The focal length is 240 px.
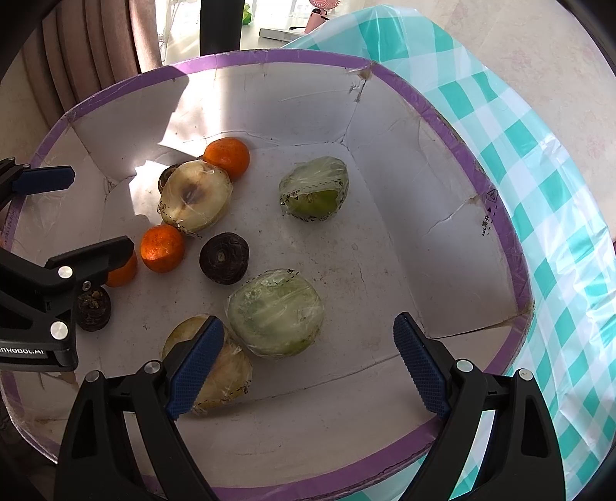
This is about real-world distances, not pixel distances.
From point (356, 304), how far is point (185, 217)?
0.16 meters

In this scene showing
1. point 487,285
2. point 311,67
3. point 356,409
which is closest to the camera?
point 356,409

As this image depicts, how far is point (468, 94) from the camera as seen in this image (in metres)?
0.26

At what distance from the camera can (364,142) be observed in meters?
0.24

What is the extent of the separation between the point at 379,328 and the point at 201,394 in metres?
0.15

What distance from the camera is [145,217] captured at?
0.20 m

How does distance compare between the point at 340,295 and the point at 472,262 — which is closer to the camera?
the point at 472,262

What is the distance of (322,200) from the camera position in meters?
0.18

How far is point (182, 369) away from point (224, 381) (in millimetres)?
70

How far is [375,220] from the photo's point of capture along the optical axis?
0.23 meters

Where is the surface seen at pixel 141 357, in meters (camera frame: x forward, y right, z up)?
(0.146, -0.138, -0.087)

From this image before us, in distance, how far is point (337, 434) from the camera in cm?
8.0

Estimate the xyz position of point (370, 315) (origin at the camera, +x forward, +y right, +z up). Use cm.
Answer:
(19.3, 5.3, -5.5)

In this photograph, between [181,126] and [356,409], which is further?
[181,126]

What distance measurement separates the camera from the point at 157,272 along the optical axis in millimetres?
163

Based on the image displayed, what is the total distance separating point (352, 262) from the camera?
0.693 ft

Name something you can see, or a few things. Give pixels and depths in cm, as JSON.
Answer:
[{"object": "wrapped green fruit", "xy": [276, 312], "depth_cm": 14.9}]

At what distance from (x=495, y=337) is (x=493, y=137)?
355 millimetres
